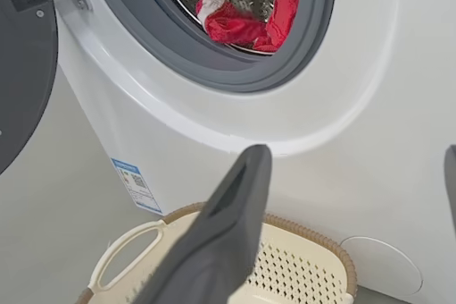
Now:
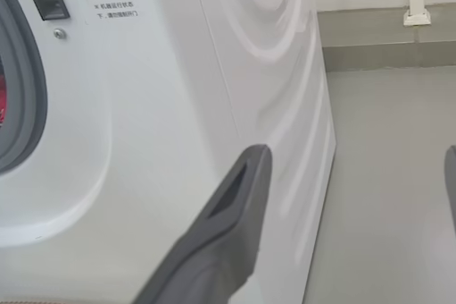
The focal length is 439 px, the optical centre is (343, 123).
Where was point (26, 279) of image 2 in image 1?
hidden
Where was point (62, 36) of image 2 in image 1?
out of view
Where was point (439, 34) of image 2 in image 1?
out of view
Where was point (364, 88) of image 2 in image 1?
out of view
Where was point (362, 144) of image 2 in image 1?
out of view
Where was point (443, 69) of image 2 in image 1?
out of view
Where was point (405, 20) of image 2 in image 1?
out of view
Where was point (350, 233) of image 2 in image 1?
out of view
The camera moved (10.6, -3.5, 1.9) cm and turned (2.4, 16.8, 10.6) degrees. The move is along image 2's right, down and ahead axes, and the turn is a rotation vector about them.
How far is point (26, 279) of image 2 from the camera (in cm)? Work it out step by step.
Match in image 1: hidden, so can't triangulate
Depth ≈ 50.2 cm
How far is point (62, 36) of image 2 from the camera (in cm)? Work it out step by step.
Match in image 1: out of view, so can't triangulate
Depth ≈ 33.3 cm
